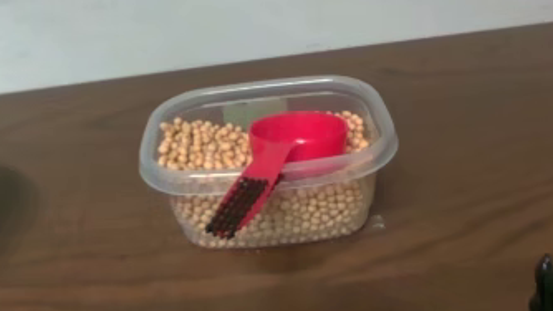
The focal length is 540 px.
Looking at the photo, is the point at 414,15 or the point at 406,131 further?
the point at 414,15

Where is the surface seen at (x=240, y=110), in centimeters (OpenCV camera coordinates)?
(-2.7, -3.4, 39.5)

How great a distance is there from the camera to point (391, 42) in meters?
0.626

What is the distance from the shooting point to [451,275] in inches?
12.70

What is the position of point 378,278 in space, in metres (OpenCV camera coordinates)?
(0.060, 0.073, 0.326)

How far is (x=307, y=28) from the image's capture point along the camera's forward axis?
1.993ft

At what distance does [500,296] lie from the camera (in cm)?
30.7

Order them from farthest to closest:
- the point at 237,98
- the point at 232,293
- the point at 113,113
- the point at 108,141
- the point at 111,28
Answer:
the point at 111,28 → the point at 113,113 → the point at 108,141 → the point at 237,98 → the point at 232,293

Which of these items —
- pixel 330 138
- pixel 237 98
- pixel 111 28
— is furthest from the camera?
pixel 111 28

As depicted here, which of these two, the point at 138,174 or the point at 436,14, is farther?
the point at 436,14

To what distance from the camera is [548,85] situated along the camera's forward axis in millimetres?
508

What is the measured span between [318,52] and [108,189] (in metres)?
0.306

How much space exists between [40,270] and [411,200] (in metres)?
0.258

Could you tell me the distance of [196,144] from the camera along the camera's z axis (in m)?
0.365

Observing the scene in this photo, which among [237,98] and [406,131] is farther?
[406,131]

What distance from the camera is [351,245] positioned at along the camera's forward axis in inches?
13.81

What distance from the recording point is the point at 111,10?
1.868ft

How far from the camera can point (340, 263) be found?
13.34 inches

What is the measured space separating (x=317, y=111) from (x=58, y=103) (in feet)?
1.045

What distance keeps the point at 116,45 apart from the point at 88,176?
0.205 m

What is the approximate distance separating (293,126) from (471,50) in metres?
0.306

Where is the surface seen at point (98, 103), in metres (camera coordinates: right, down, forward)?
(-0.190, -0.056, 0.560)

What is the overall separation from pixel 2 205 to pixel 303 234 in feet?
0.819
